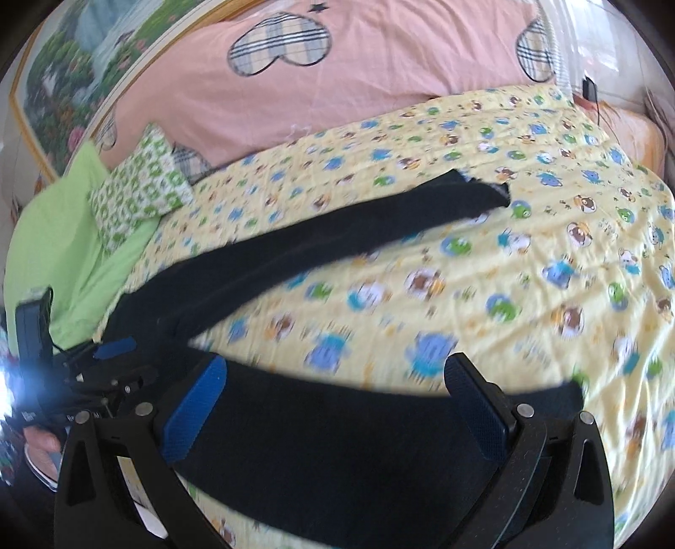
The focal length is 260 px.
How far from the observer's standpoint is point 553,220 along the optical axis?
0.597ft

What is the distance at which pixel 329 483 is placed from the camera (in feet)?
0.382

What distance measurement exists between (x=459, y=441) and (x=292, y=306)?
7.27 inches

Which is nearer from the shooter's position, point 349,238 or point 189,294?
point 349,238

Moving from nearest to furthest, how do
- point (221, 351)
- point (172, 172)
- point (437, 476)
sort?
point (437, 476) < point (221, 351) < point (172, 172)

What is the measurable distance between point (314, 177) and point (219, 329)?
262 millimetres

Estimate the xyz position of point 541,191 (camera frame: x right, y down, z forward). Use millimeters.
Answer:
(226, -95, 206)

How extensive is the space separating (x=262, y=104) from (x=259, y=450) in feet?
1.872

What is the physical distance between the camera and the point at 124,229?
0.516m

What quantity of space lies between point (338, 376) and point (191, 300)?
26.8 centimetres

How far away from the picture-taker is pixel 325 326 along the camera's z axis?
213mm

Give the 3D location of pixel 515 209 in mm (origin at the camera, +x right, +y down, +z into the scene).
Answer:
(182, -70, 210)

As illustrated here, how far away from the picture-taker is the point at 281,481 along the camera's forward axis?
12.5 centimetres

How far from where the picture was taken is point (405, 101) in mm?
419

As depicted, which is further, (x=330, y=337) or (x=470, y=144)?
(x=470, y=144)

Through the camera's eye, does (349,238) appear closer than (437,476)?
No

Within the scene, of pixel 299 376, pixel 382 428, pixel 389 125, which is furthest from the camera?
pixel 389 125

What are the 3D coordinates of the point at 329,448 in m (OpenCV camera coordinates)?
(-0.004, 0.102, 0.131)

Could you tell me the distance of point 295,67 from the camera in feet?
1.260

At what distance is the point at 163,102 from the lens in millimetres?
405

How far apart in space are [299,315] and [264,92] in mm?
467

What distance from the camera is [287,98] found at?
43.1 centimetres

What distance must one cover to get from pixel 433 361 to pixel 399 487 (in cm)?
8.6
